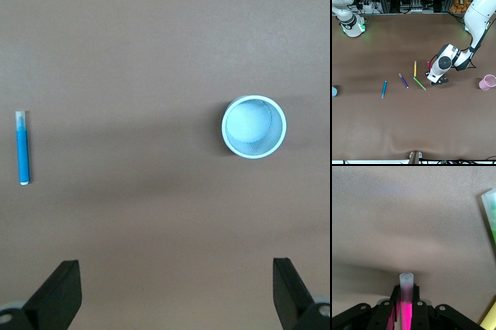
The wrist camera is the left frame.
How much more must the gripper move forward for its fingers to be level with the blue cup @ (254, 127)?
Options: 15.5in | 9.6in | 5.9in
15.5in

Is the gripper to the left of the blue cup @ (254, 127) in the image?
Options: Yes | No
Yes

